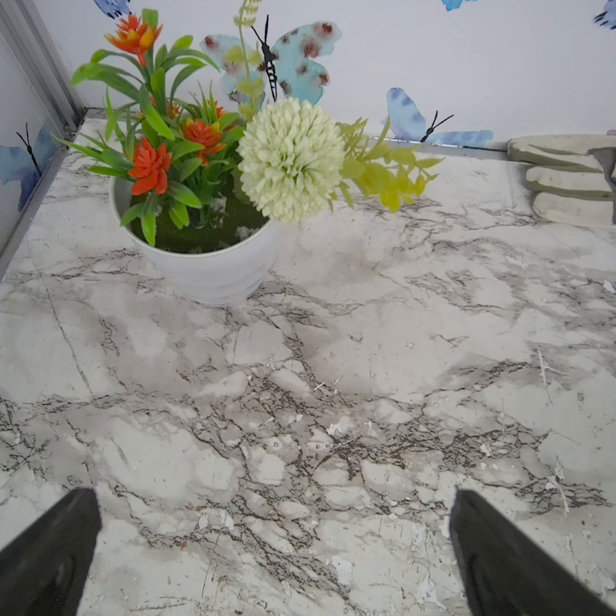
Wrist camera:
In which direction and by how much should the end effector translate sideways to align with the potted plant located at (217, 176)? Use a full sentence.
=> The off-center distance of the potted plant located at (217, 176) from the gripper centerline is 3.2 cm to the left.
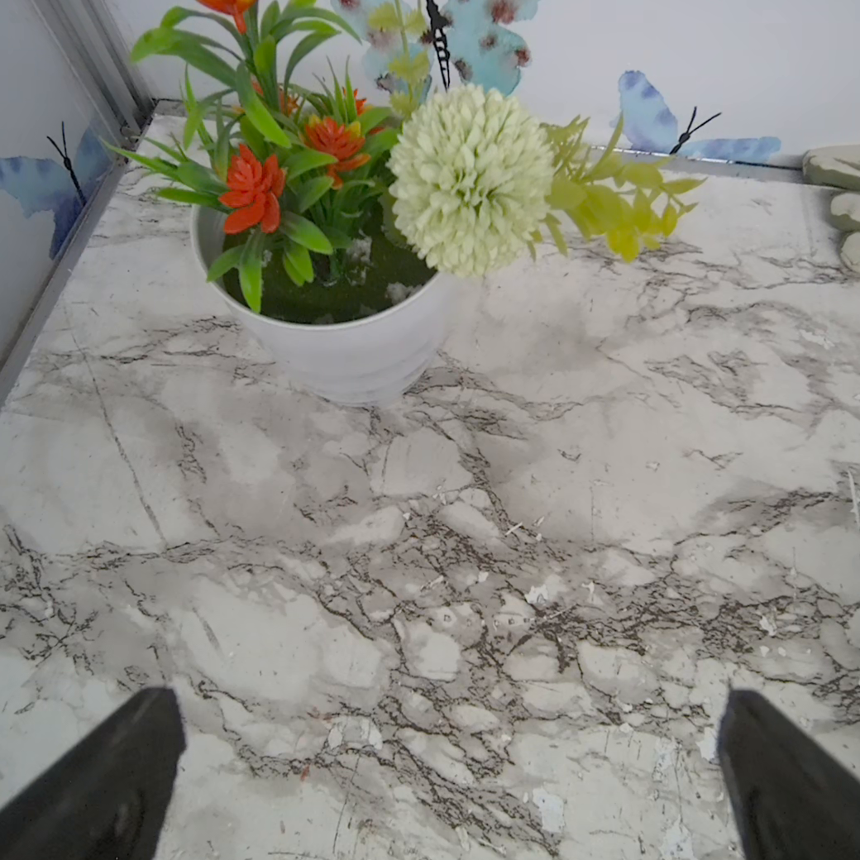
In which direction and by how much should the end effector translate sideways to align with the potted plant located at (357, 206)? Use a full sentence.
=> The off-center distance of the potted plant located at (357, 206) from the gripper centerline is 3.4 cm to the left.
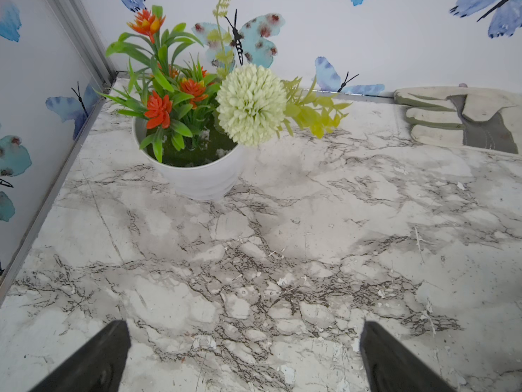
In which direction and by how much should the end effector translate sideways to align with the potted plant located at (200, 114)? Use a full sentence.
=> The off-center distance of the potted plant located at (200, 114) from the gripper centerline is 3.9 cm to the left.
